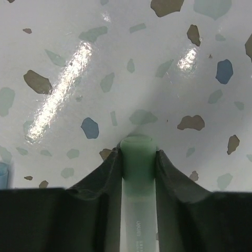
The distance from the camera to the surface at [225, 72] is 5.3 inches.
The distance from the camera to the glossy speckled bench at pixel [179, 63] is 5.3 inches.
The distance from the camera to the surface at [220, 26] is 5.0 inches.
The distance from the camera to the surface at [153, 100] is 5.6 inches.
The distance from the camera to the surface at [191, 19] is 5.0 inches.
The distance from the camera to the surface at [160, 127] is 5.8 inches.
